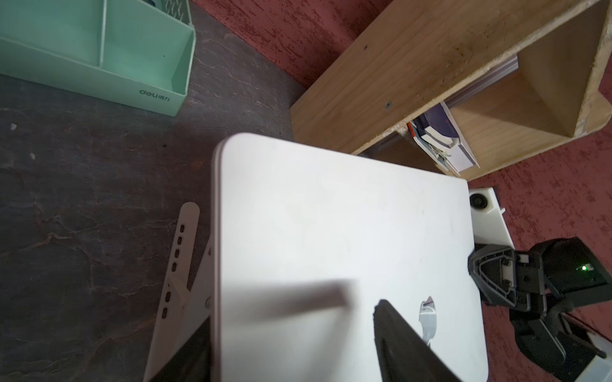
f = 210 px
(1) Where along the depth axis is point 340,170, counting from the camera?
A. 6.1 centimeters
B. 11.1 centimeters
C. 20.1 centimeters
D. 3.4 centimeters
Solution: B.
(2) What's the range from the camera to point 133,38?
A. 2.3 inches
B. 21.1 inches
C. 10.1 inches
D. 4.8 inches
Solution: C.
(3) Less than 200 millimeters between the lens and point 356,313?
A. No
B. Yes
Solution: B.
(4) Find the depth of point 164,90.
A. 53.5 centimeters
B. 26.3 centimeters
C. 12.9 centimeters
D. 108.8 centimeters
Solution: B.
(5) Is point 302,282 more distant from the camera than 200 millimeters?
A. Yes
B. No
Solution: B.
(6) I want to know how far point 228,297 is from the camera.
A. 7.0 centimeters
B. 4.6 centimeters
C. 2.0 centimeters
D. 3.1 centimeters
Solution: A.
